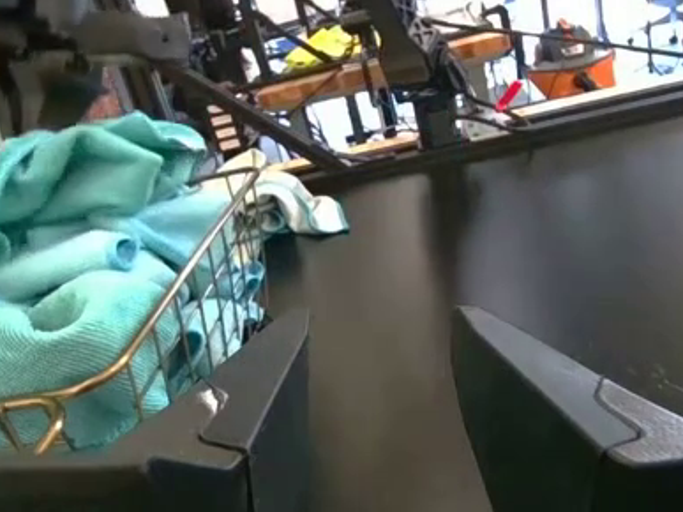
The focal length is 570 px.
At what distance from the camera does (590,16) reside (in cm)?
377.8

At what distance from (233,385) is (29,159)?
29.7 centimetres

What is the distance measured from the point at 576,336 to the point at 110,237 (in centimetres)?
28.3

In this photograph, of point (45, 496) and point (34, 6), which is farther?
point (34, 6)

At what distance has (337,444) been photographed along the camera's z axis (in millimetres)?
332

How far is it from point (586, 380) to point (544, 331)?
0.318 meters

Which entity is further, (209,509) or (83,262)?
(83,262)

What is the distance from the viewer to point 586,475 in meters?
0.063

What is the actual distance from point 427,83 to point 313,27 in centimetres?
175.9

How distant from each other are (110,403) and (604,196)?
18.39 inches

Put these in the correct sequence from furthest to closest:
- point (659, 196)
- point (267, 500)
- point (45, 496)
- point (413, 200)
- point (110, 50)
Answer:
point (413, 200) → point (659, 196) → point (110, 50) → point (267, 500) → point (45, 496)

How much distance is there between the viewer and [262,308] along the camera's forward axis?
1.671ft

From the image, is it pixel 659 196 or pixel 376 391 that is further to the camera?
pixel 659 196

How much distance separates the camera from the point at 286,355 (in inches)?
3.23

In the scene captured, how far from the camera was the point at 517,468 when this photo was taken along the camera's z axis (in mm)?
80

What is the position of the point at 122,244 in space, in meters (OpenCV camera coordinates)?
(-0.118, -0.006, 0.310)

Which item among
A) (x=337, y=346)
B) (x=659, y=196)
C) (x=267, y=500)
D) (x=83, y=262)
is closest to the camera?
(x=267, y=500)

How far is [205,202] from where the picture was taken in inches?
14.44

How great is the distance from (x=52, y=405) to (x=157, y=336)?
0.064m

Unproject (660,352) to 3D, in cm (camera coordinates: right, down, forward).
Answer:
(18.4, 5.5, 32.9)

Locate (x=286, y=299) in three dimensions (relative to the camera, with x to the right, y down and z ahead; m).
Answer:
(-0.049, 0.038, 0.515)

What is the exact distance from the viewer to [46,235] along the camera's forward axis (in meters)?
0.317

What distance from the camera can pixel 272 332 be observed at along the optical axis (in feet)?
0.299
